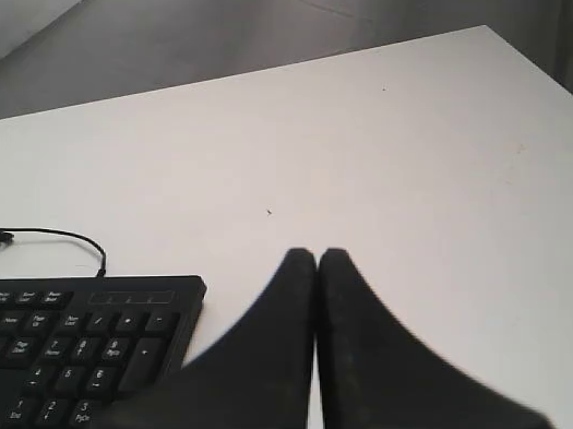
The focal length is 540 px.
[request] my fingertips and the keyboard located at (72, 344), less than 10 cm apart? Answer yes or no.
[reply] No.
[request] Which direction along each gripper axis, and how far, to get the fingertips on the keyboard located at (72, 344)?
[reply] Left by 14.4 cm, down by 14.3 cm and forward by 17.1 cm.
